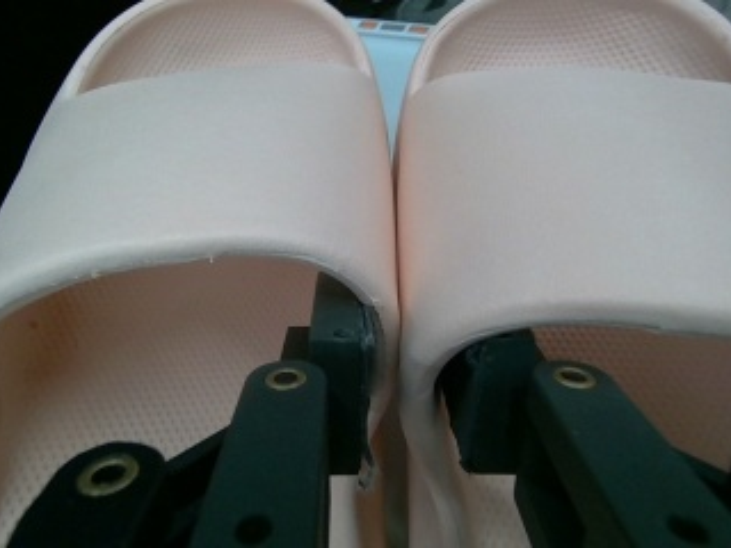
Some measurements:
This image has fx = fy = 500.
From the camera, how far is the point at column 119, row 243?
~8 centimeters.

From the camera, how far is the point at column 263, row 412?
~6 centimeters.

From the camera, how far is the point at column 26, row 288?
~8 centimeters.

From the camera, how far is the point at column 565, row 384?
~7 centimeters.

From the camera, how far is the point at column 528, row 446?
~7 centimeters.

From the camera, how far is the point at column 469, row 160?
~10 centimeters.

